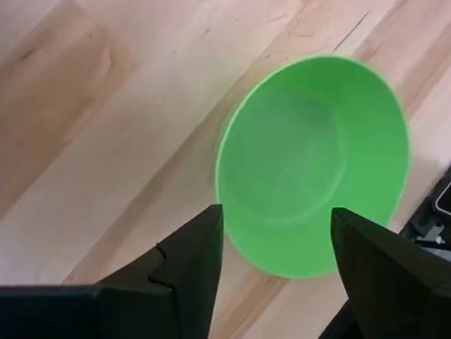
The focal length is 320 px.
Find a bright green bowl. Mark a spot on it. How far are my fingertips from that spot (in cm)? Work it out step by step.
Where the fingertips would meet: pixel (278, 219), depth ≈ 11.0 cm
Bright green bowl: pixel (314, 170), depth ≈ 21.9 cm
Forward = object depth − fingertip depth = 21.9 − 11.0 = 10.9 cm
Right of the fingertips ≈ 3.4 cm
Down from the fingertips ≈ -1.4 cm
Distance = √(forward² + right² + down²) = √(10.9² + 3.4² + (-1.4)²) = 11.5 cm
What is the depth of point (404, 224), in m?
0.269
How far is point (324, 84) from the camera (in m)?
0.194
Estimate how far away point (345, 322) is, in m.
0.262
